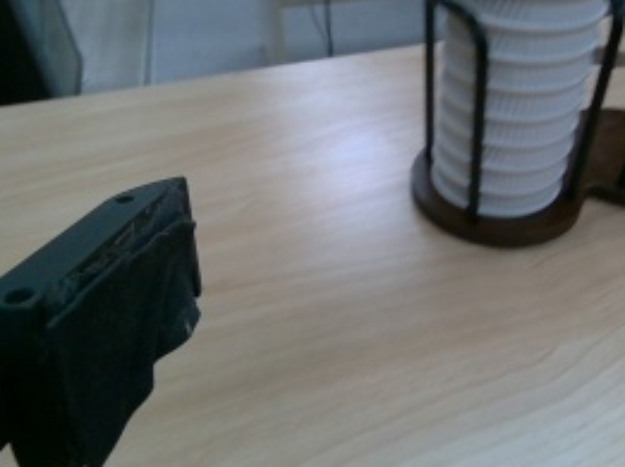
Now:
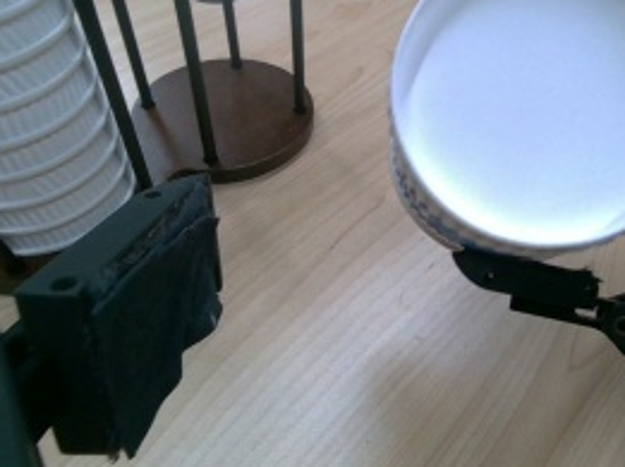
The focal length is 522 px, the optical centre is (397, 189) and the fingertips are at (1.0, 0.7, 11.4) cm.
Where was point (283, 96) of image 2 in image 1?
out of view
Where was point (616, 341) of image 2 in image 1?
out of view
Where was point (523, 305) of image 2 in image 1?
out of view
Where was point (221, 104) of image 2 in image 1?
out of view
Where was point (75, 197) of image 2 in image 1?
[534, 178]
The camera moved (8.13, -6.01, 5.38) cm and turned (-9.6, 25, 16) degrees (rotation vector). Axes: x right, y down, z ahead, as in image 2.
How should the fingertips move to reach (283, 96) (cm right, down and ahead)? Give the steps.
Match in image 1: out of view, so can't triangulate
Depth ≈ 33.0 cm
Right of the camera = (x - centre x) · depth / focal length = (283 - 397) · 33.0 / 522 = -7.2 cm
Down from the camera = (y - centre y) · depth / focal length = (96 - 189) · 33.0 / 522 = -5.9 cm
Offset = (right, down, depth) - fingertips = (-7.2, -5.9, 33.0) - (1.0, 0.7, 11.4) = (-8.2, -6.6, 21.6) cm
Between the fingers? no
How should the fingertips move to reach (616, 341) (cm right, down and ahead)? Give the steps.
Match in image 1: out of view, so can't triangulate
Depth ≈ 13.8 cm
Right of the camera = (x - centre x) · depth / focal length = (616 - 397) · 13.8 / 522 = 5.8 cm
Down from the camera = (y - centre y) · depth / focal length = (341 - 189) · 13.8 / 522 = 4.0 cm
Offset = (right, down, depth) - fingertips = (5.8, 4.0, 13.8) - (1.0, 0.7, 11.4) = (4.8, 3.3, 2.4) cm
Between the fingers? no
